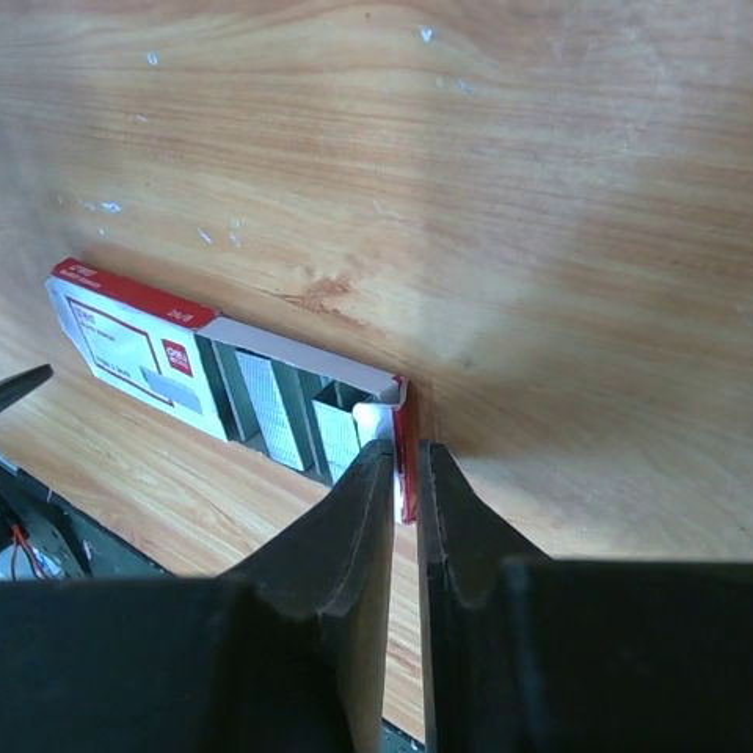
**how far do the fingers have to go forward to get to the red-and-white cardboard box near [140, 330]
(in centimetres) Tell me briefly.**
4.5 centimeters in the pointing direction.

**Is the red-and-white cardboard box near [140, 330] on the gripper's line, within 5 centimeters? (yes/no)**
No

